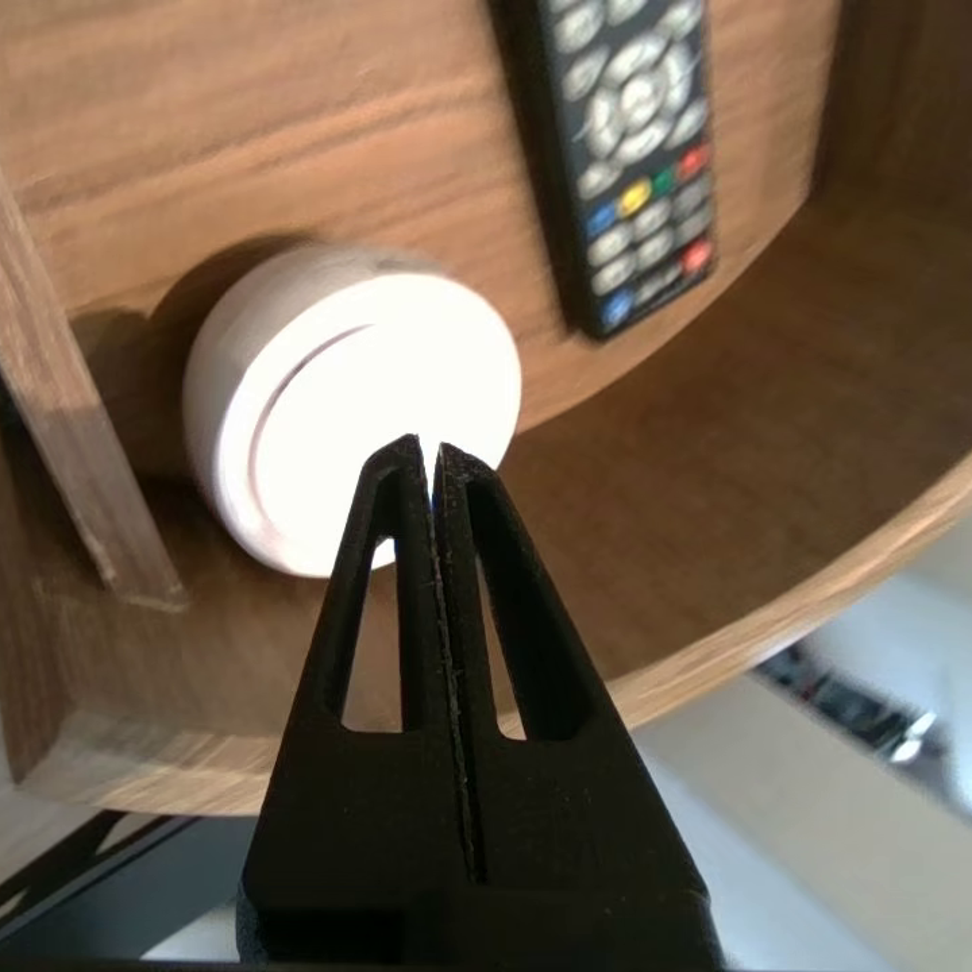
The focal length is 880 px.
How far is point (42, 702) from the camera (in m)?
0.150
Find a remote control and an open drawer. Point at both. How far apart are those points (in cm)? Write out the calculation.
Remote control: at (632, 147), depth ≈ 23.9 cm
Open drawer: at (31, 324), depth ≈ 14.7 cm
Gap across the image ≈ 14.6 cm
Depth gap = 23.9 - 14.7 = 9.2 cm
Total distance = sqrt(gap across the image^2 + depth gap^2) = sqrt(14.6^2 + 9.2^2) = 17.3 cm
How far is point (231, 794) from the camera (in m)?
0.167
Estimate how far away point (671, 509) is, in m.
0.259
